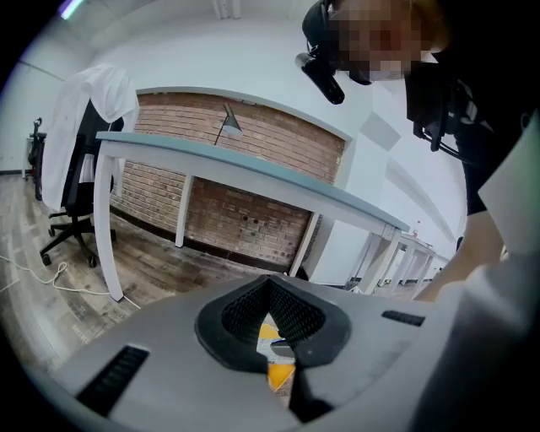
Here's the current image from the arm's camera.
<question>depth of the wall at (245, 212)
Measure in centimeters. Answer in JSON.</question>
<answer>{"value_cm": 105.1}</answer>
<question>Please give distance of the wall at (245, 212) from the surface at (281, 244). Measure in centimeters. Answer in JSON.</question>
<answer>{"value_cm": 42.6}</answer>
<question>what depth is the surface at (339, 282) at
Measure in centimeters. Answer in JSON.</question>
<answer>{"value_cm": 103.7}</answer>
<question>What is the distance between the camera and the surface at (323, 220) in centimeters? Answer in JSON.</question>
<answer>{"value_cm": 108.9}</answer>
<question>Is the surface at (176, 286) less than 100 cm from the camera? Answer in JSON.</question>
<answer>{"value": true}</answer>
<question>which one is more distant the surface at (314, 114) or the surface at (187, 237)
Answer in JSON.</question>
<answer>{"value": "surface at (187, 237)"}</answer>
<question>What is the distance between the camera and the surface at (281, 244) in centimeters? Answer in JSON.</question>
<answer>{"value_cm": 112.3}</answer>
